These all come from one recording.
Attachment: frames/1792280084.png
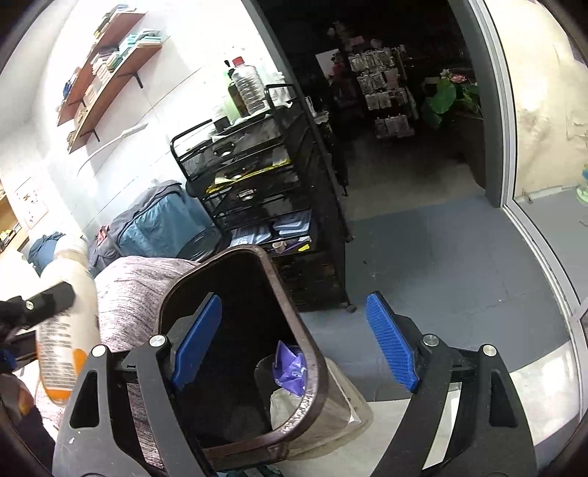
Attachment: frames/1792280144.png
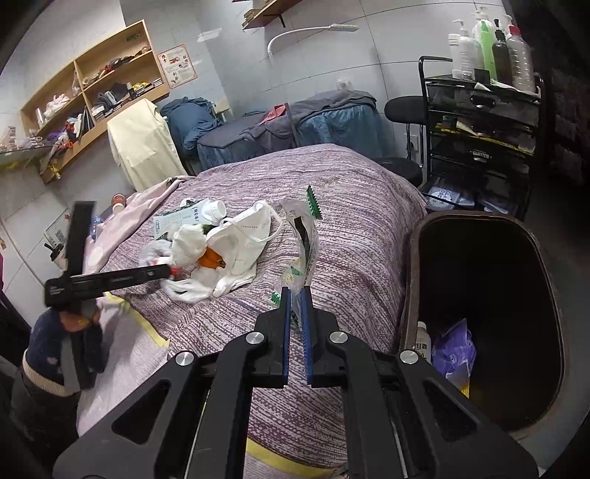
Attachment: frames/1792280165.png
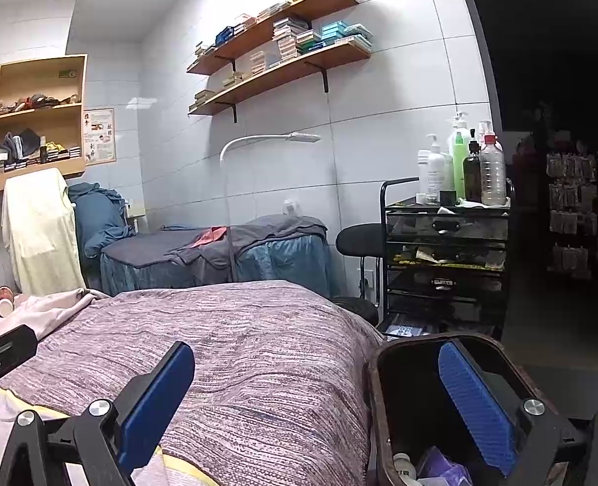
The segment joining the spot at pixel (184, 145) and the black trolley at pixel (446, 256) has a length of 215 cm.
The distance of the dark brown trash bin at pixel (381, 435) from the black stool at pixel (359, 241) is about 95 cm.
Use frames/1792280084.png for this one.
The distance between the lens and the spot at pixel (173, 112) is 96 cm.
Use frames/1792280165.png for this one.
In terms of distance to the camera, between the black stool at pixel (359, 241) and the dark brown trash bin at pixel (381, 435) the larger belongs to the black stool.
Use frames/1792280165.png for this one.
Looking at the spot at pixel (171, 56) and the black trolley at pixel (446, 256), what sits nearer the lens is the black trolley at pixel (446, 256).
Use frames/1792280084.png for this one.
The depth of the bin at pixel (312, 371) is 16 cm.
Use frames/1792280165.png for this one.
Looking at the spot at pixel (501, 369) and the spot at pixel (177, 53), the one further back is the spot at pixel (177, 53).
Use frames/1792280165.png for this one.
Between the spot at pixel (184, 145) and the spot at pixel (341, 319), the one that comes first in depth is the spot at pixel (341, 319).
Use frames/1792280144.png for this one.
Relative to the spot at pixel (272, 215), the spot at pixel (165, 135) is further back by 104 cm.
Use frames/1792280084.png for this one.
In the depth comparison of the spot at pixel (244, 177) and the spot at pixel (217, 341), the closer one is the spot at pixel (217, 341).
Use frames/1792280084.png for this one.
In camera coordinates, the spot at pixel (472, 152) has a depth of 123 cm.
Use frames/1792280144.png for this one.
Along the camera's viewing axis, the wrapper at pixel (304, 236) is 13 cm out.
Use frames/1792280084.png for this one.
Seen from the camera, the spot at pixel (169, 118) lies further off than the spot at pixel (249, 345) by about 52 cm.
